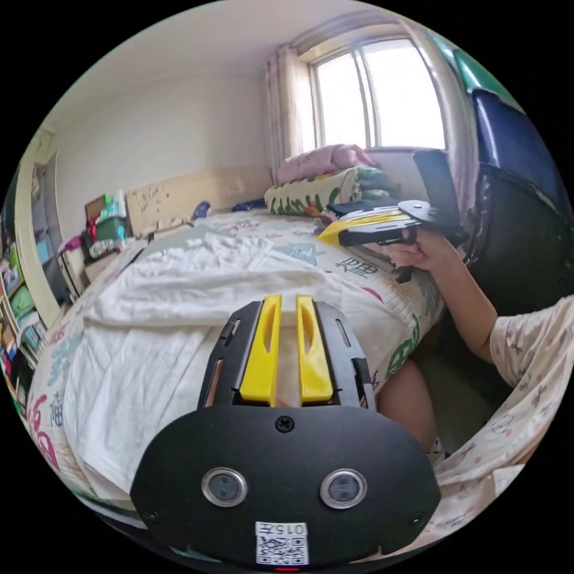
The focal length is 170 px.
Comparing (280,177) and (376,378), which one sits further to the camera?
(280,177)

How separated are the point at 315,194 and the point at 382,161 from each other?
0.86 meters

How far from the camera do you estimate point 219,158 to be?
2033 millimetres

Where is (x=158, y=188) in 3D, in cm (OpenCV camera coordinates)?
(-195.0, -156.6, 173.1)

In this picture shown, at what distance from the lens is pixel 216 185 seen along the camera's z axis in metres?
2.20

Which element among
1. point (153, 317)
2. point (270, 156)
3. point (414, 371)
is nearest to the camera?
point (153, 317)

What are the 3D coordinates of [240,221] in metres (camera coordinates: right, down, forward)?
(-0.414, -0.602, 1.292)

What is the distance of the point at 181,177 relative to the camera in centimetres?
186.1

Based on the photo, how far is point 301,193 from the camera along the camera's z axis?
1.20m

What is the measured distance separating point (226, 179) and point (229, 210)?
554 millimetres

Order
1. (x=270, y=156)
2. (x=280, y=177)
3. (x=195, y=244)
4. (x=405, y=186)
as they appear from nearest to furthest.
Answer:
(x=195, y=244) → (x=405, y=186) → (x=280, y=177) → (x=270, y=156)

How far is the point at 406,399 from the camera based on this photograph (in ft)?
1.18

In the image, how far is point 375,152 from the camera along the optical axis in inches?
45.68

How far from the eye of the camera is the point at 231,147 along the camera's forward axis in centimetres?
203.7

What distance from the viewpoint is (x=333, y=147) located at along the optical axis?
944 mm

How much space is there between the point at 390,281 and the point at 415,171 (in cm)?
138.7

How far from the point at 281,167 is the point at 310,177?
0.70 meters

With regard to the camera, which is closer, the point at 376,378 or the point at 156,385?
the point at 156,385

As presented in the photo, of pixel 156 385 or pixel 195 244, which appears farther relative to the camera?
pixel 195 244

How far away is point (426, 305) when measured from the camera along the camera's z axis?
0.39 meters

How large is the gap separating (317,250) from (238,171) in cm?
270.2

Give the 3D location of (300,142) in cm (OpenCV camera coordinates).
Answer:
(13.4, -199.6, 168.5)

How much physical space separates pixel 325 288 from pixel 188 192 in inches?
110.04
